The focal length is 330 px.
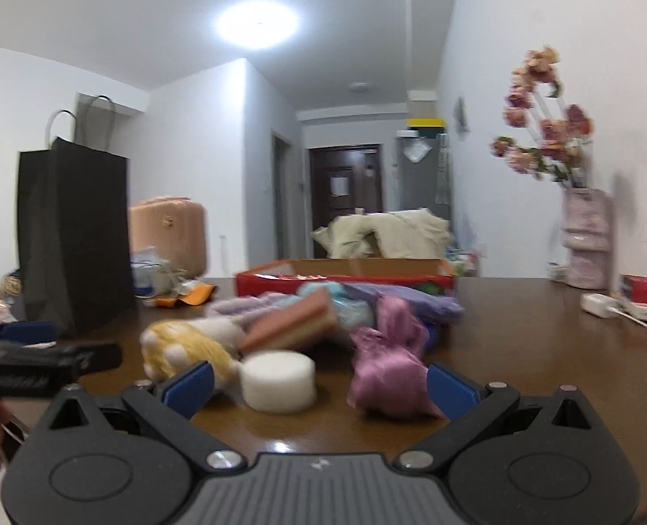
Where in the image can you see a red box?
(347, 278)

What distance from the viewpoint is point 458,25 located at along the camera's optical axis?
1.743 metres

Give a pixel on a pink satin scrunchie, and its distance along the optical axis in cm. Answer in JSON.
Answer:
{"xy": [387, 366], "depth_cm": 21.5}

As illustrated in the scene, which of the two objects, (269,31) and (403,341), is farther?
(269,31)

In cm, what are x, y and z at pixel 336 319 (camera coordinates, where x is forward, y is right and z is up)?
(30.7, 1.2, -5.4)

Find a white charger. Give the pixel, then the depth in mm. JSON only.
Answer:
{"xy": [600, 304], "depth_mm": 383}

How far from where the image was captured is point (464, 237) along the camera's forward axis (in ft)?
8.396

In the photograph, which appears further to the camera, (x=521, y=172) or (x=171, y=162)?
(x=171, y=162)

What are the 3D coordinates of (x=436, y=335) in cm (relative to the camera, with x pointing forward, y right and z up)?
(35.4, 13.0, -8.3)

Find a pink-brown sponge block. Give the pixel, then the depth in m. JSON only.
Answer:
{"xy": [294, 322], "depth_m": 0.303}

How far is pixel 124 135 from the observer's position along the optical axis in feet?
10.740

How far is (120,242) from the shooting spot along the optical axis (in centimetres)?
57.8

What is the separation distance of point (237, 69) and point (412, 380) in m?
3.570

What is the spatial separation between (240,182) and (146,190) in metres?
1.215

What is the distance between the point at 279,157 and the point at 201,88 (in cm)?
147.5

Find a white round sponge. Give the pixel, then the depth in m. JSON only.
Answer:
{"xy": [279, 381], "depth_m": 0.233}

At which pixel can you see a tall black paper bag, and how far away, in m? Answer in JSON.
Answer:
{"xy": [75, 230], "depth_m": 0.421}

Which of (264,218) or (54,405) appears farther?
(264,218)

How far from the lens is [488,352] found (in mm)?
320

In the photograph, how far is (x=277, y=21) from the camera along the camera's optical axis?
229.0cm

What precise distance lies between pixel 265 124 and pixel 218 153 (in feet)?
2.570

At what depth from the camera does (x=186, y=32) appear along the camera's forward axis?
2.218m

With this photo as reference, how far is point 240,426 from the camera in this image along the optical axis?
8.35 inches
